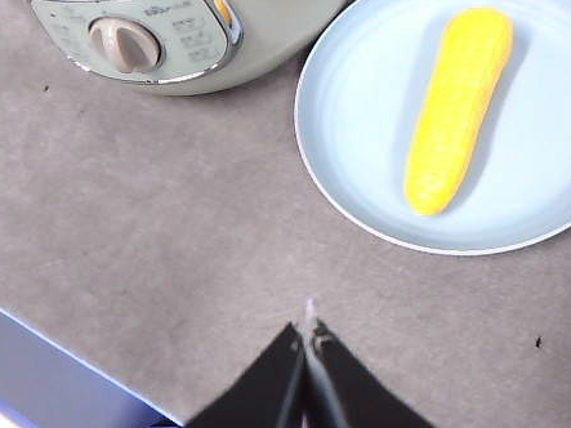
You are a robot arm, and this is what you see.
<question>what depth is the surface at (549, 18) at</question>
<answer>approx. 36.8 centimeters</answer>
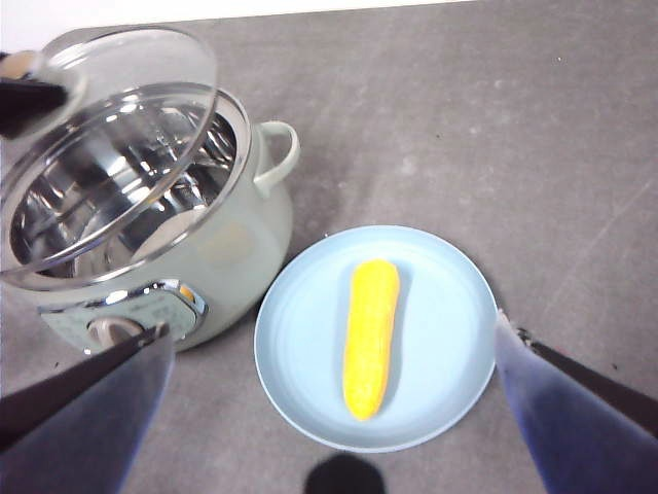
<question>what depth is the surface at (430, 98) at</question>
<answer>approx. 57.9 centimeters</answer>
